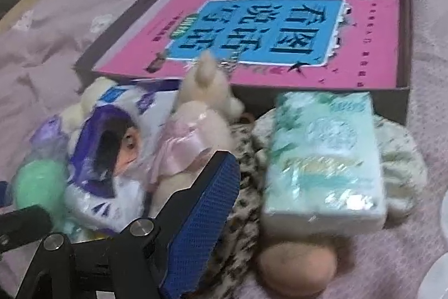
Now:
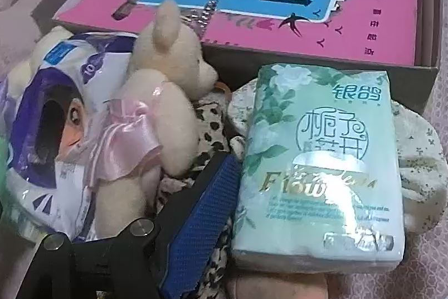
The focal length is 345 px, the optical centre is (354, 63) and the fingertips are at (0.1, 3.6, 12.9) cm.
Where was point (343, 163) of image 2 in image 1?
[338, 151]
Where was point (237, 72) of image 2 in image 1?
[258, 106]
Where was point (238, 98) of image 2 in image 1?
[260, 123]
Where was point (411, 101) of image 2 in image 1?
[392, 115]
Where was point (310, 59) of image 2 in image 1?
[313, 89]
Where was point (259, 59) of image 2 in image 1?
[274, 93]
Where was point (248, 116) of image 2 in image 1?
[269, 134]
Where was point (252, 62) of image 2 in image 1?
[269, 97]
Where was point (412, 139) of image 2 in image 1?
[392, 141]
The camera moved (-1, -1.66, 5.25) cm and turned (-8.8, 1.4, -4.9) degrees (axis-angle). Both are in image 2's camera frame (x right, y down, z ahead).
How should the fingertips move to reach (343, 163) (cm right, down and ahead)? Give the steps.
In image 1: (338, 151)
Lens distortion: small
With the camera's turn undone = (338, 151) rotated by (8.8, -1.4, 4.9) degrees = (325, 94)
Shift in y = 94 - 163 = -69 px
Pixels from centre = 94 - 63 = 31 px
Depth = (focal length * move down - pixels from centre * move ahead) / shift = (345 * (-1.66) - 31 * 5.25) / (-69) = (-572.7 - 162.75) / (-69) = -735.45 / (-69) = 10.7 cm
Right of the camera = (x - centre x) * depth / focal length = (343 - 354) * 10.7 / 345 = -0.3 cm
Down from the camera = (y - centre y) * depth / focal length = (163 - 63) * 10.7 / 345 = 3.1 cm
Offset = (right, down, depth) - fingertips = (-0.3, 3.1, 10.7) - (0.1, 3.6, 12.9) = (-0.4, -0.5, -2.2) cm
Between the fingers? maybe
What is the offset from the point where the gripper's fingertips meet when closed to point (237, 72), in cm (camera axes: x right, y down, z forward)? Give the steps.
In image 1: (258, 106)
Lens distortion: small
With the camera's turn undone = (258, 106) rotated by (8.8, -1.4, 4.9) degrees = (248, 44)
Shift in y = 44 - 72 = -28 px
Pixels from centre = 44 - 63 = -19 px
Depth = (focal length * move down - pixels from centre * move ahead) / shift = (345 * (-1.66) - (-19) * 5.25) / (-28) = (-572.7 - (-99.75)) / (-28) = -472.95 / (-28) = 16.9 cm
Right of the camera ≈ -6.0 cm
Down from the camera ≈ 0.5 cm
Offset = (right, down, depth) - fingertips = (-6.0, 0.5, 16.9) - (0.1, 3.6, 12.9) = (-6.1, -3.1, 4.0) cm
Between the fingers? no
